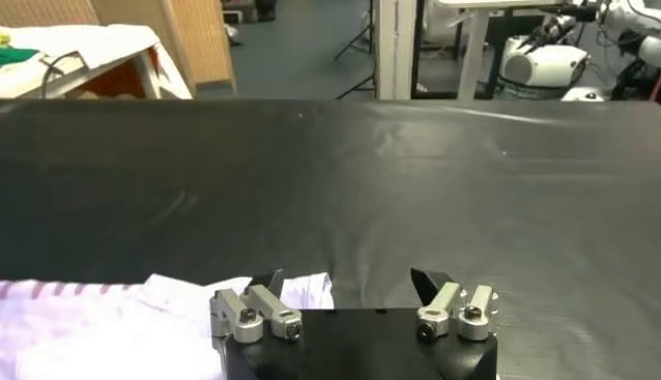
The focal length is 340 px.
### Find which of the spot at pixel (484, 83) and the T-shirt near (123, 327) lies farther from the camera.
the spot at pixel (484, 83)

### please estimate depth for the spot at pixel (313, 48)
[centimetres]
351.1 cm

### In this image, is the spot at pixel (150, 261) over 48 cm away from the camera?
no

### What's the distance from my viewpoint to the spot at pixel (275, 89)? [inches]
106.8 in

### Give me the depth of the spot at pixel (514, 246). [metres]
0.297 m

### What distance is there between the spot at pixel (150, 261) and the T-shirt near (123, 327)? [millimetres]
71 mm

